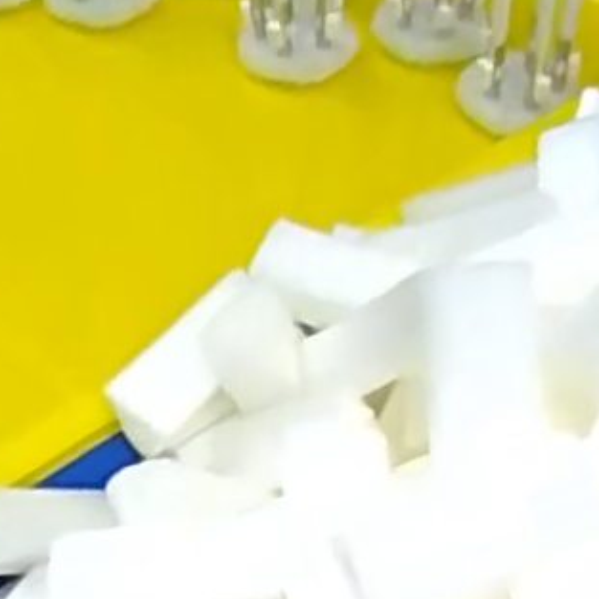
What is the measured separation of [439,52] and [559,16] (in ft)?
0.157

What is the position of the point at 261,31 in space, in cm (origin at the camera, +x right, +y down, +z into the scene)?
(-1.2, -8.7, 44.3)

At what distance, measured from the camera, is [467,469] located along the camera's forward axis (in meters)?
0.249

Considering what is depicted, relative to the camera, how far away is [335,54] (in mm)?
443

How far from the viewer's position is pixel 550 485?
24.7 centimetres

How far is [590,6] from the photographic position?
41.2cm

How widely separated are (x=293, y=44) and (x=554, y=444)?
0.737 feet

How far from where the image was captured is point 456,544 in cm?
23.9

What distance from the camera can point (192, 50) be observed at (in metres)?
0.483

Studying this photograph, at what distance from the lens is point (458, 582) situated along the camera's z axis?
233 mm

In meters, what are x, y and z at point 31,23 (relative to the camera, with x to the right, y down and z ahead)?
(-0.094, -0.097, 0.479)

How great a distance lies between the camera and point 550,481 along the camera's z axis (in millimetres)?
247

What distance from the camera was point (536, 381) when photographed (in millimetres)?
255

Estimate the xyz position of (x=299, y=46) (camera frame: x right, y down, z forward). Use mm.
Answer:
(0, -82, 442)
